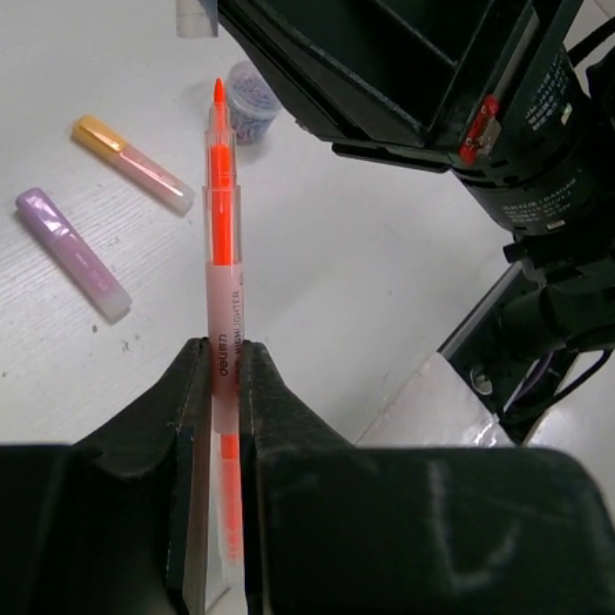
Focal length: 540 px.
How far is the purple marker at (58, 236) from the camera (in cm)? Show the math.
Real size ~ 12.2 cm
Edges: (23, 192), (123, 315)
Apparent size = sqrt((123 - 23)**2 + (315 - 192)**2) = 159 px
Depth = focal length * real size / apparent size = 540 * 12.2 / 159 = 41.4 cm
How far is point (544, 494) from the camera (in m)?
0.03
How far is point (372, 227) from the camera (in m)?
0.56
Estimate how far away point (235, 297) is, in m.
0.14
